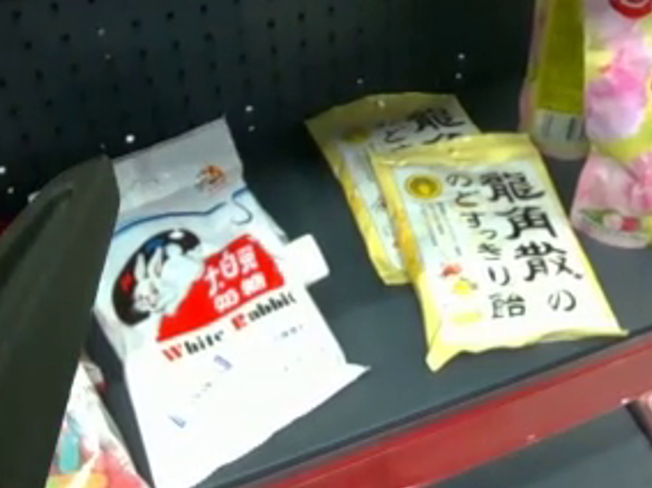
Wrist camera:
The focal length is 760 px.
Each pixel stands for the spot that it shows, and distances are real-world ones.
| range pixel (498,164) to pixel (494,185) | 3 cm |
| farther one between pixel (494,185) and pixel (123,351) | Pixel (494,185) |
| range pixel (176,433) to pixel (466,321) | 19 cm |
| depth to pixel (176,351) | 45 cm |
